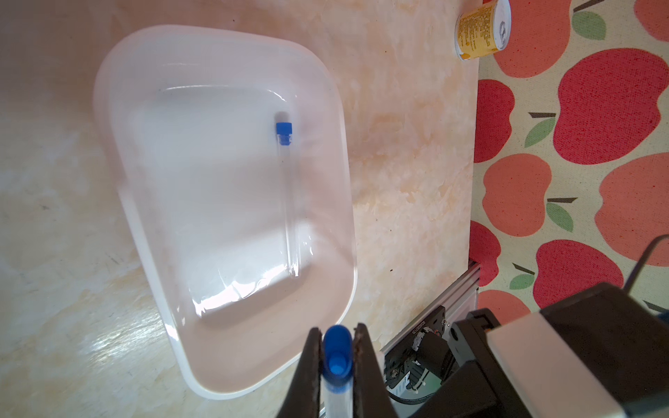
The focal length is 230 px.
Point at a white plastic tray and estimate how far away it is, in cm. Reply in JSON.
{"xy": [193, 89], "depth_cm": 19.0}
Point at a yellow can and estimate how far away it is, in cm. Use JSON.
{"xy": [482, 26], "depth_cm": 39.1}
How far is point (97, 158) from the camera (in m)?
0.163
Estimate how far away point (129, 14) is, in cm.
16.3
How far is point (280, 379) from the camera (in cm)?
28.9
